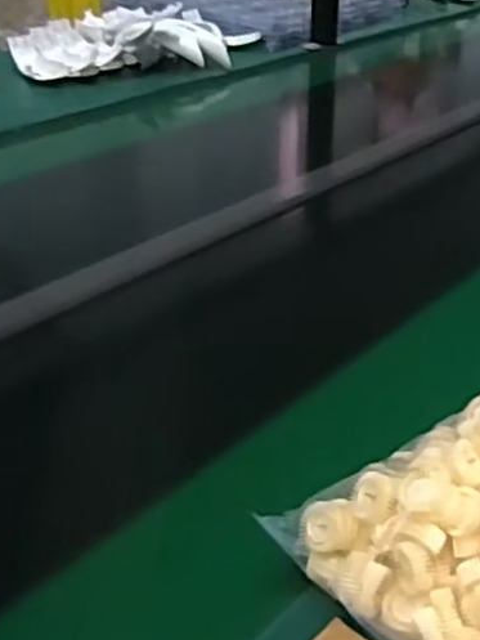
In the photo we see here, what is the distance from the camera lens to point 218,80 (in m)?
1.613

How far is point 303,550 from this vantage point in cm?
53.8

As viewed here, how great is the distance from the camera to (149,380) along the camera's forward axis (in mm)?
1811

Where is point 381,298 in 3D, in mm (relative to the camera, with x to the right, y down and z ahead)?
(386, -59, 2210)

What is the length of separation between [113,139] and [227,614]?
1093mm

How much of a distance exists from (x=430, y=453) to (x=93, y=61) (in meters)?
1.231

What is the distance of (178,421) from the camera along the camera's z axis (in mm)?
1890

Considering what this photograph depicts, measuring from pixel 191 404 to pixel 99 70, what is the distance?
757 millimetres

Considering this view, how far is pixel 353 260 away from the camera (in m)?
2.112

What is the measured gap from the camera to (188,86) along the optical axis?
1.587m

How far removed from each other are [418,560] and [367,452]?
0.160 metres

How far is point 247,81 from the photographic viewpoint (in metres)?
1.677

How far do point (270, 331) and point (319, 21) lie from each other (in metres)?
0.713

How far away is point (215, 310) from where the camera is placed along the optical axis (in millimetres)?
1881

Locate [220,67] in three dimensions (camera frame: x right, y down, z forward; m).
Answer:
(-0.028, -0.474, 1.598)

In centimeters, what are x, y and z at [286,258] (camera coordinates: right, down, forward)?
(11.6, -14.5, 196.7)

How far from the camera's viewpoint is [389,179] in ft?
6.852
